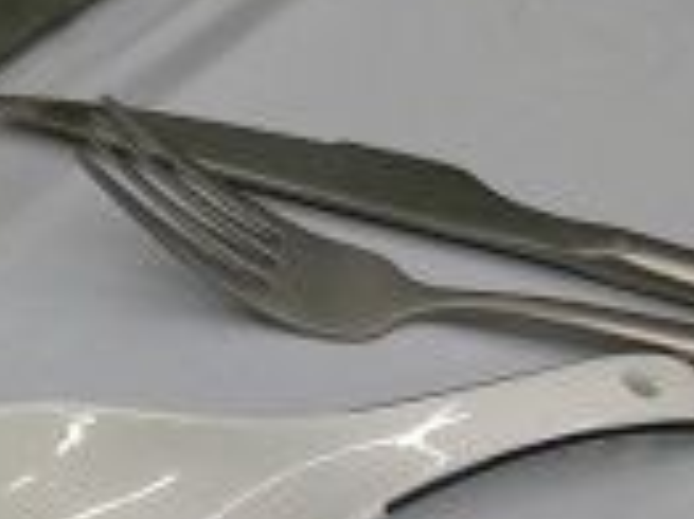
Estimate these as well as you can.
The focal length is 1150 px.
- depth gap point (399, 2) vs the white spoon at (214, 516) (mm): 113
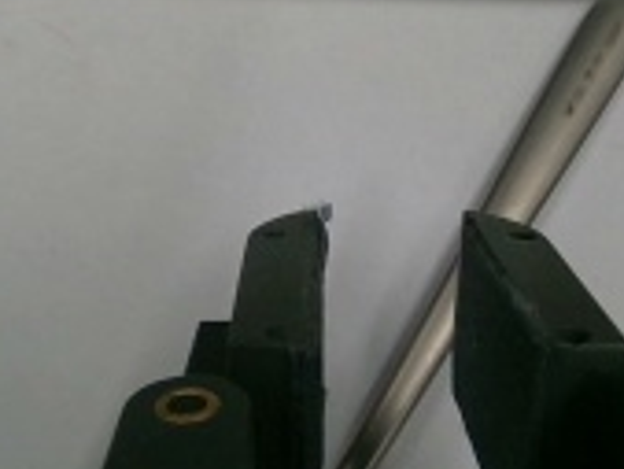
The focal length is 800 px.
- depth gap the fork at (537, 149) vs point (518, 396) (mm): 74
